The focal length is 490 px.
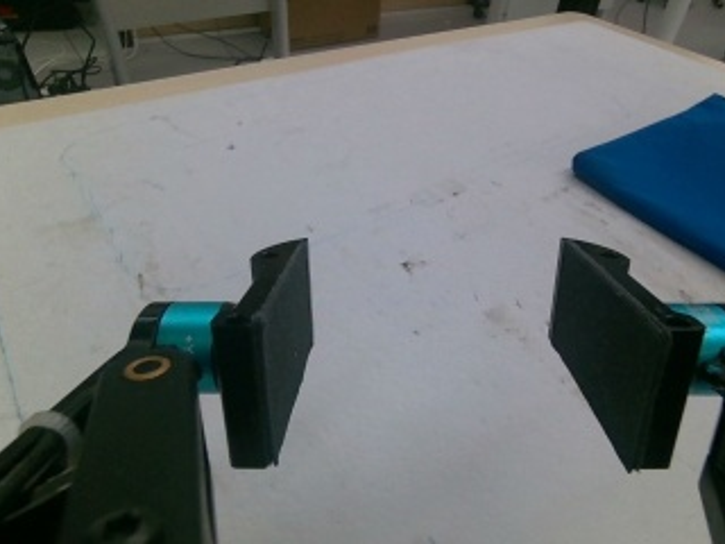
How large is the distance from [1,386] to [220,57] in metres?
2.231

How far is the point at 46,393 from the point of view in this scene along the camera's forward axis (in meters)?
0.191

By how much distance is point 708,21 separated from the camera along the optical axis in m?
2.869

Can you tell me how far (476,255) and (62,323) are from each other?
197 mm

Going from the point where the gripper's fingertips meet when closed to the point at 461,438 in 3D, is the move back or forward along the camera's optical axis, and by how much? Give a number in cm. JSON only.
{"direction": "forward", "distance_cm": 7.3}

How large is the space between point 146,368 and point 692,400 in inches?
8.55

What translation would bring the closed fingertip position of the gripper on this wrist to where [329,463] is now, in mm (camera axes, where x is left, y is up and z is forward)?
(28, -66, 64)

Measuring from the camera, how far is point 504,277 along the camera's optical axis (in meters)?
0.249

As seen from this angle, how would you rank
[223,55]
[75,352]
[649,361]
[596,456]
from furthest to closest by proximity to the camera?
[223,55], [75,352], [596,456], [649,361]

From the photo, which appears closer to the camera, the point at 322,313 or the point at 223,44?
the point at 322,313

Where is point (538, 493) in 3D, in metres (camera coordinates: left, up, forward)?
(-0.062, -0.078, 0.169)

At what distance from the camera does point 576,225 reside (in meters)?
0.286

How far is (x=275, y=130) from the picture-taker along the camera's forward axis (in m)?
0.350

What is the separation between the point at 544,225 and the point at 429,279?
0.089m

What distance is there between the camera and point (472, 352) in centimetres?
21.3

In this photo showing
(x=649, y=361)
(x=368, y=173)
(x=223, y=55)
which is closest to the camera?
(x=649, y=361)

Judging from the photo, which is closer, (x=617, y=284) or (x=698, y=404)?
(x=617, y=284)

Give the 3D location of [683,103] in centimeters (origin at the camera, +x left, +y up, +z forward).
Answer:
(-29.5, 15.5, 43.3)

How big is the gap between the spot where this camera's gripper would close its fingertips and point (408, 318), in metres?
0.117

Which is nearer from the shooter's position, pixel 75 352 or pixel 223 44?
pixel 75 352

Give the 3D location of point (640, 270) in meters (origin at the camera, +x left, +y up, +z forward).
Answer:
(-0.151, 0.001, 0.258)

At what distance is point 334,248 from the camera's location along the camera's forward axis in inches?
10.22

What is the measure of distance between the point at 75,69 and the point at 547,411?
2079 mm

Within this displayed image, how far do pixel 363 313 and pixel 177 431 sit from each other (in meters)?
0.169

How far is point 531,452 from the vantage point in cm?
18.0

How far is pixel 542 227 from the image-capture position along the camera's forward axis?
0.282m

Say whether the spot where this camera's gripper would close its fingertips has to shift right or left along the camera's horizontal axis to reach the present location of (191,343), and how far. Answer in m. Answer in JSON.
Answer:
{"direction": "left", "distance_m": 0.044}
